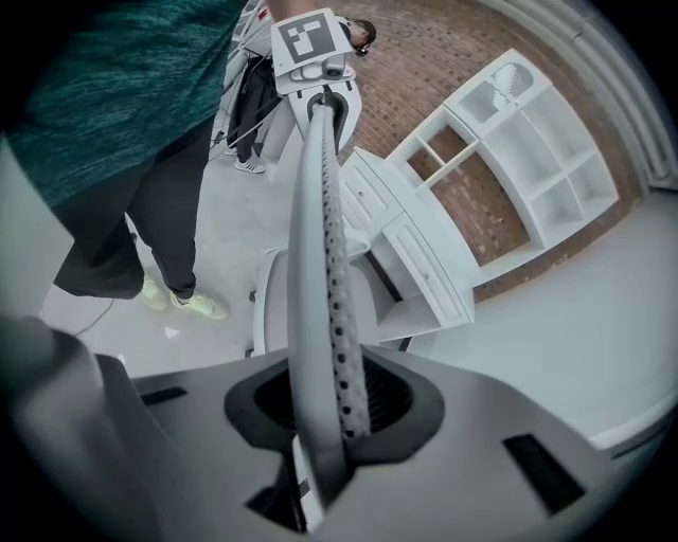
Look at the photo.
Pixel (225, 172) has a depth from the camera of 1.036 m.
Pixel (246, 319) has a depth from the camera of 0.771 m.
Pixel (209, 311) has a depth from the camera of 0.643 m.
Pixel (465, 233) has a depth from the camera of 1.011 m.
